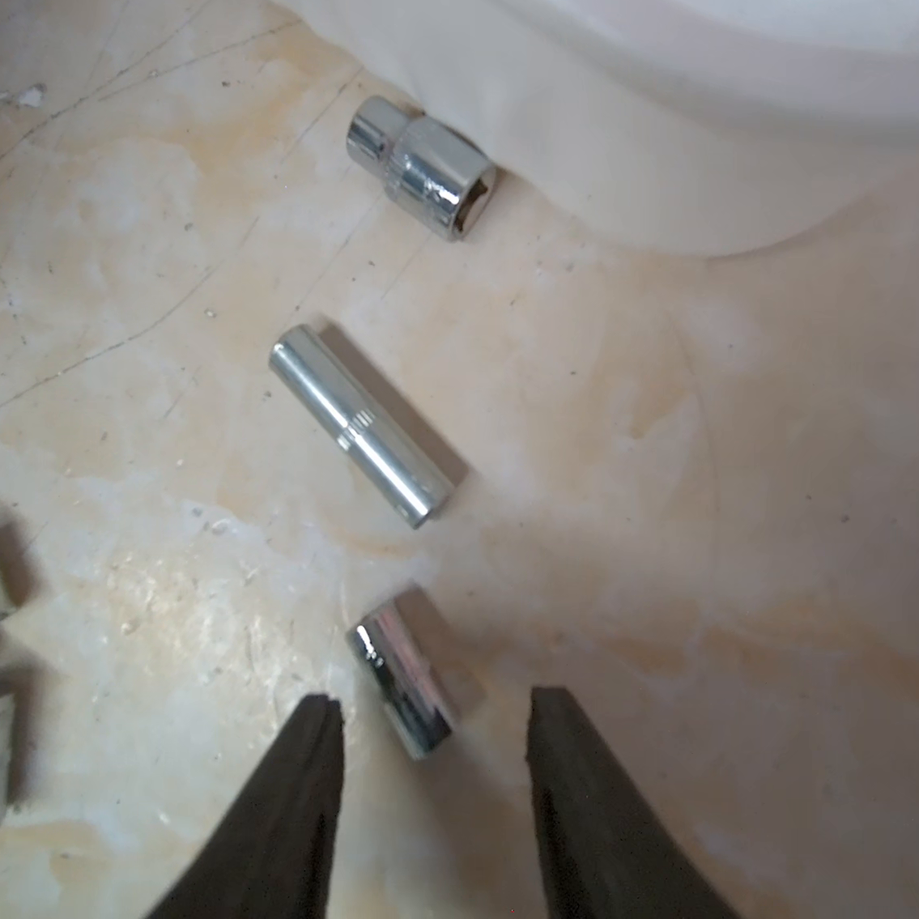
remaining stroke from fingertips to the short socket at <407, 677>: 0.015 meters
the stepped socket at <419, 165> camera depth: 0.109 meters
vertical aim offset for the stepped socket at <419, 165>, gripper frame: Up: 0.083 meters
sideways offset of the short socket at <407, 677> from fingertips: Left: 0.004 meters
